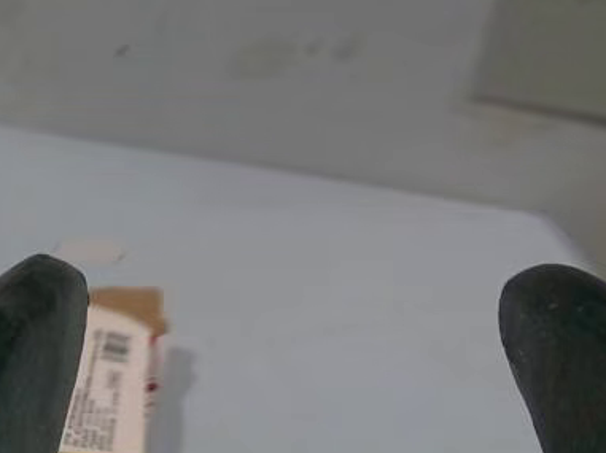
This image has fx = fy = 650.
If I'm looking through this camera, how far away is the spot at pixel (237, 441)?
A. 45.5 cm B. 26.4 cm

B.

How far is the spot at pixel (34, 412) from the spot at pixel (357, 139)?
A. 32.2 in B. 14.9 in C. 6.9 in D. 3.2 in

A.

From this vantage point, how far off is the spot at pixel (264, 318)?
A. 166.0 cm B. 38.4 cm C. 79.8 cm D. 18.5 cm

B.

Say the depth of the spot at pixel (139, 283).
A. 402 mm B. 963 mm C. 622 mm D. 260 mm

A.

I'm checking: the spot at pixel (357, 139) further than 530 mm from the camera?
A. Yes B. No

A.

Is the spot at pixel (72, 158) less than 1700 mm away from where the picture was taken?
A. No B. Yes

B.

